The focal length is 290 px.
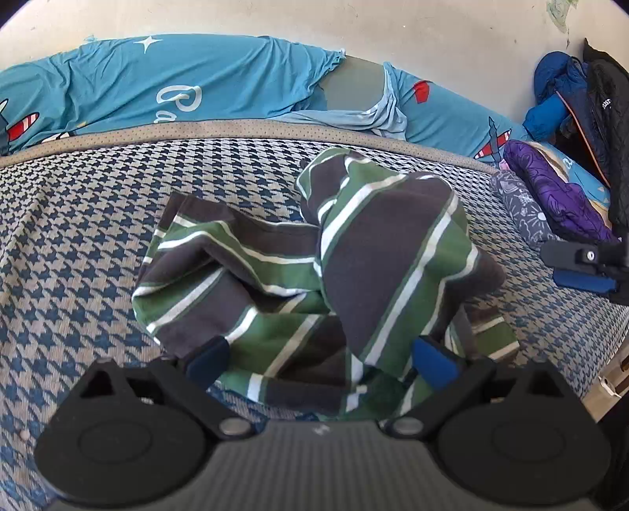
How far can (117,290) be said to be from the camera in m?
0.184

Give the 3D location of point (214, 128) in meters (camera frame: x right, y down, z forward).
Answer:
(-0.168, -0.224, 0.403)

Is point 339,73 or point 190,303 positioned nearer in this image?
point 190,303

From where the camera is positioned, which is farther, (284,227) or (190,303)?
(284,227)

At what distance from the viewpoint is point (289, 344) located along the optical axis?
17.2 cm

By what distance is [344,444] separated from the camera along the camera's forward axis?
2.15 inches

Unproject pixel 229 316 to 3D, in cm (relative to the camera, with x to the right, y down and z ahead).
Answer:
(-5.8, 2.9, 18.0)

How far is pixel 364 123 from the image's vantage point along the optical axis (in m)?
0.495

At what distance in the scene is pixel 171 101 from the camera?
36.4 centimetres

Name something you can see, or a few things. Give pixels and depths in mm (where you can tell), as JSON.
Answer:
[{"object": "houndstooth bed cover", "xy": [79, 244], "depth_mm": 202}, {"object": "blue bolster", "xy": [236, 83], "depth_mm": 398}, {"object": "garment", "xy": [354, 256]}]

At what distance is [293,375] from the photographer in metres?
0.162

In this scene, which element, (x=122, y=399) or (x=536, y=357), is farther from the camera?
(x=536, y=357)

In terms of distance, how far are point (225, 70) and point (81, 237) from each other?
34.7 centimetres

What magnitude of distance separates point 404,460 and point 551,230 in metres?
0.490

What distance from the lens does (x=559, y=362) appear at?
0.745 ft

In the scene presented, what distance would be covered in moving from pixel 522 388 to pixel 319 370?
11.9 centimetres

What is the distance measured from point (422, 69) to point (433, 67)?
0.131 ft

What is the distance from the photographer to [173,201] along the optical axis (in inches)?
9.10
